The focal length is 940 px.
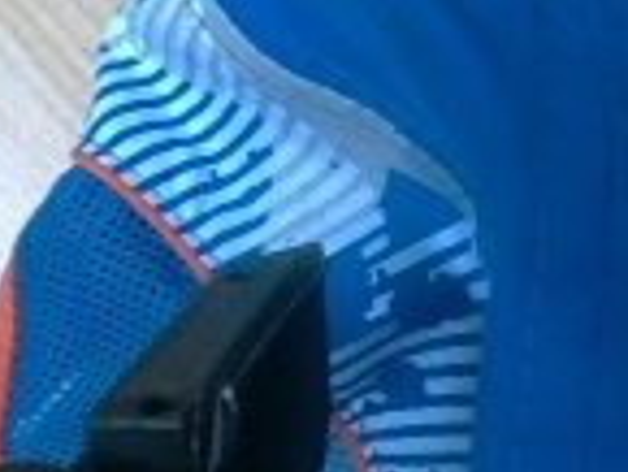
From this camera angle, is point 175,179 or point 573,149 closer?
point 573,149

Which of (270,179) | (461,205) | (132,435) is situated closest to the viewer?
(132,435)

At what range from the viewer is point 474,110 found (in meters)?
0.092

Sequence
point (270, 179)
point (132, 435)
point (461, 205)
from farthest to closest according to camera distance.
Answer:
point (270, 179) → point (461, 205) → point (132, 435)

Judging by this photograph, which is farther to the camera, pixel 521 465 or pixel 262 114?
pixel 262 114

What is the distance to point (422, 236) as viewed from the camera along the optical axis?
126 mm

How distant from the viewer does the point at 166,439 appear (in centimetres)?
6.9

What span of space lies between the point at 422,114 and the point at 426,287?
31 millimetres

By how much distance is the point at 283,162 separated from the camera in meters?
0.138

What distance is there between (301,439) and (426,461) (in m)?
0.047

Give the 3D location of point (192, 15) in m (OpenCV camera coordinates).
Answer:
(-0.015, -0.029, 0.130)

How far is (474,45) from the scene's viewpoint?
95mm

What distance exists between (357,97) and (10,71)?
11.8 cm

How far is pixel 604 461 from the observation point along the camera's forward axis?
6.9 centimetres

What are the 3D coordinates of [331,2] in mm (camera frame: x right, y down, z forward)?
(2, -27, 111)

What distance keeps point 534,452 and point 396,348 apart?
61mm

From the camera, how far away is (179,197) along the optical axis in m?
0.143

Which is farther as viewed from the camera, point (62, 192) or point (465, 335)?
point (62, 192)

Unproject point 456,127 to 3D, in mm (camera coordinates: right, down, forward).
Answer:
(15, -11, 96)

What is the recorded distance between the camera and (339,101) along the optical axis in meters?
0.118

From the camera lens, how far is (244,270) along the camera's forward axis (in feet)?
0.316

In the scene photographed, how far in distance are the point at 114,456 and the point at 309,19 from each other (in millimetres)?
61
